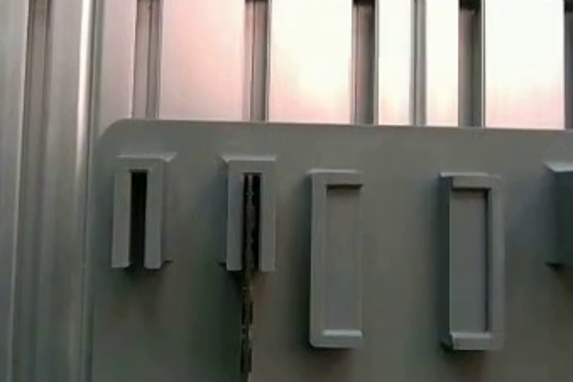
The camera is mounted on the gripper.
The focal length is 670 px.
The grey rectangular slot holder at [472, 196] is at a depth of 0.226 meters.
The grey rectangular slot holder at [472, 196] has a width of 0.021 meters.
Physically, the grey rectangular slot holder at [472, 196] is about 0.059 meters in length.
